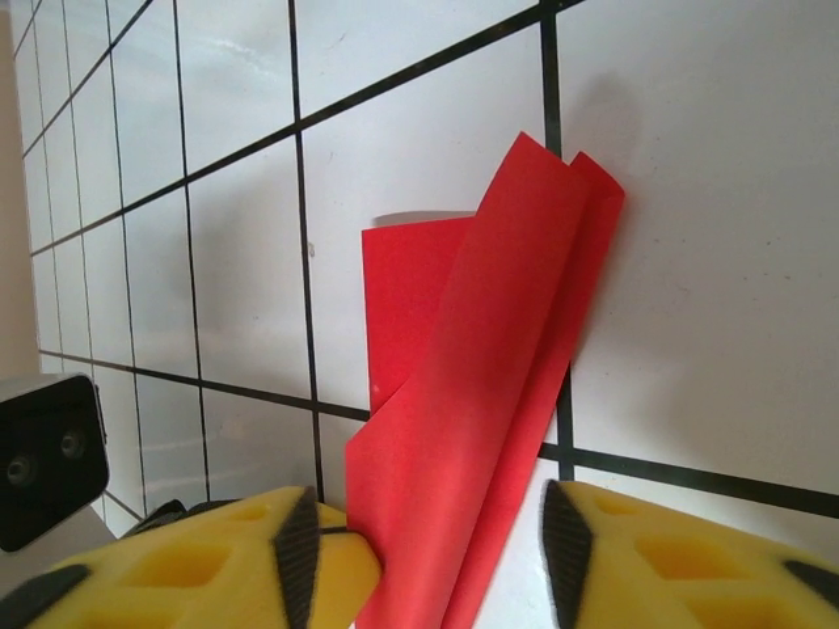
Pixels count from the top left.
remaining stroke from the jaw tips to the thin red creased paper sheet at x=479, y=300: 4 centimetres
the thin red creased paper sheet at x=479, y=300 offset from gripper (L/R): right by 1 centimetre
